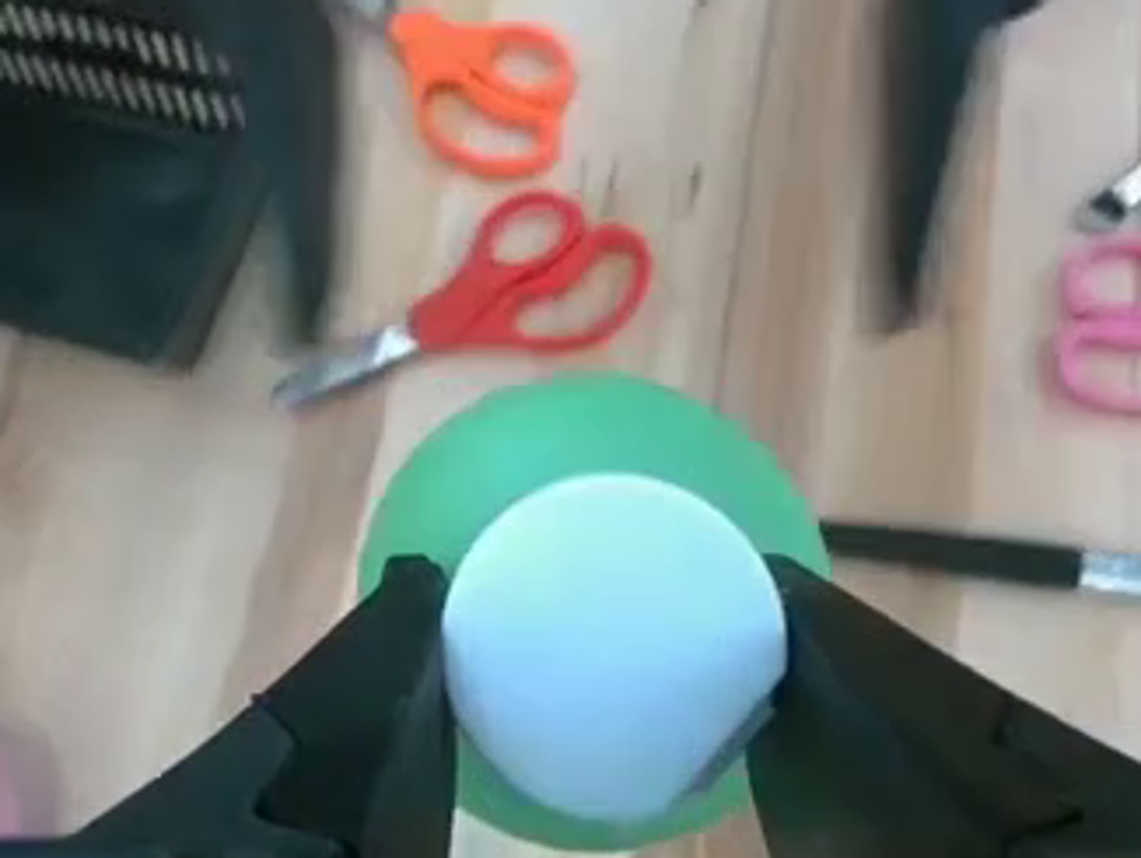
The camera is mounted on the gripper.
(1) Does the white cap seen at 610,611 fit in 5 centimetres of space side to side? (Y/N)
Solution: Y
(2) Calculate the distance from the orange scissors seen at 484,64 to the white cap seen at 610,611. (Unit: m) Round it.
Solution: Best guess: 0.33 metres.
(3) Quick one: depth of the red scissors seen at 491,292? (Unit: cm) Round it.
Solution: That's 37 centimetres.
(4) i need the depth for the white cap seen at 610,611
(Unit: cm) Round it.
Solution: That's 9 centimetres.
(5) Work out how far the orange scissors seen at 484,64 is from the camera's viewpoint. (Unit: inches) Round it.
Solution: Close to 15 inches.
